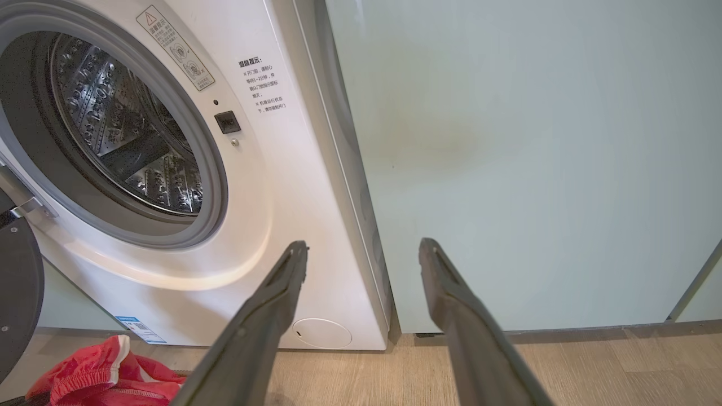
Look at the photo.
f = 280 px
the spot at (x=461, y=151) vs the spot at (x=401, y=340), which is further away
spot at (x=401, y=340)

Taking 7 inches as the threshold, is the spot at (x=585, y=305) beyond it from the camera? (Y/N)
Y.

does the spot at (x=571, y=375) sit closer to the lens than the spot at (x=650, y=147) does
(Y/N)
N.

The spot at (x=388, y=238) — depth? Report lengths in inches.
13.8

Straight-line distance, the spot at (x=461, y=151) to the spot at (x=585, y=305)? Report lengths in inches.
12.9

How far from the camera would you say the spot at (x=278, y=136) is? Report lengths in inches.
10.9

